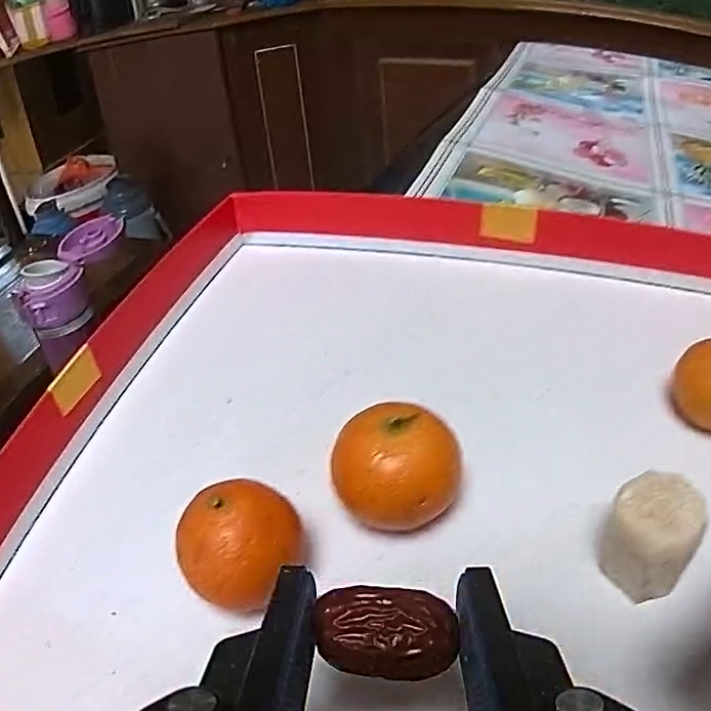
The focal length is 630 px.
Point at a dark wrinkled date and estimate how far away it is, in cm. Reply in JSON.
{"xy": [388, 637], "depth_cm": 11.2}
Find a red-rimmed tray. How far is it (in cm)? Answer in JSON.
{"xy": [496, 220], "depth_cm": 27.0}
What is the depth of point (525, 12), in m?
1.142
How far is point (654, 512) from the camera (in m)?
0.147
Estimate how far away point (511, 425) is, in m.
0.208
